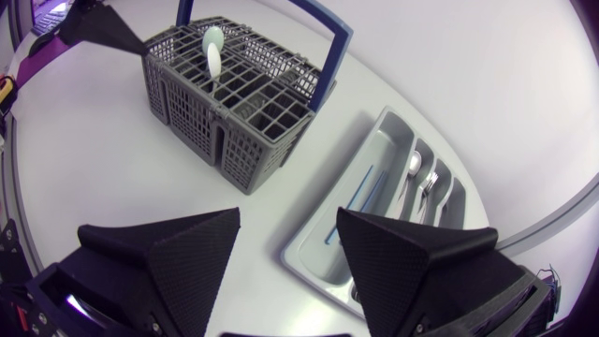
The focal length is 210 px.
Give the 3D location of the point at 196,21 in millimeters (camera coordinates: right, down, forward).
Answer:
(-135, -193, 236)

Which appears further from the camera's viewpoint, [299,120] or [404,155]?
[404,155]

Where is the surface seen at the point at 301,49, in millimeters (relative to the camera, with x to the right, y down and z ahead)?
(29, -292, 521)

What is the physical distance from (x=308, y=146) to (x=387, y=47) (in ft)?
1.498

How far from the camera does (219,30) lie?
0.617ft

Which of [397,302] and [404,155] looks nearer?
[397,302]

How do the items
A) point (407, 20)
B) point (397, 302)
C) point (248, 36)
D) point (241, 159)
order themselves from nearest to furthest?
1. point (397, 302)
2. point (241, 159)
3. point (248, 36)
4. point (407, 20)

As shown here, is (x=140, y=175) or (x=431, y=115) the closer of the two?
(x=140, y=175)

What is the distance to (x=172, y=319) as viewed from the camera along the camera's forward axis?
4.5 cm

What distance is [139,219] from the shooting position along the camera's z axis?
200 mm

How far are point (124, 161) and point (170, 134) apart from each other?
0.081m

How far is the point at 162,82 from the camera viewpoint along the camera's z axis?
0.667ft

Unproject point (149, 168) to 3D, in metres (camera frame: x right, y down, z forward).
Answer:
(-0.186, 0.015, 0.235)

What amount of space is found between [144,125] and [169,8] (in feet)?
1.650

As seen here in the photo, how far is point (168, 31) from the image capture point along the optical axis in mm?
207

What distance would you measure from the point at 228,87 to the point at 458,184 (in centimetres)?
49.0

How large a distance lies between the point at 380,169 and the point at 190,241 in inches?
14.51

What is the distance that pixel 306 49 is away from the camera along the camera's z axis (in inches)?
20.89

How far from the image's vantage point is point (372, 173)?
35.9cm

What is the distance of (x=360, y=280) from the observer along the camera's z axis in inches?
3.06

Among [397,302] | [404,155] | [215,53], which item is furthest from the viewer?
[404,155]

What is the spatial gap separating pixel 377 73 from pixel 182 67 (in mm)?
606

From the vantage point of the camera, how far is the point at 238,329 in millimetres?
173
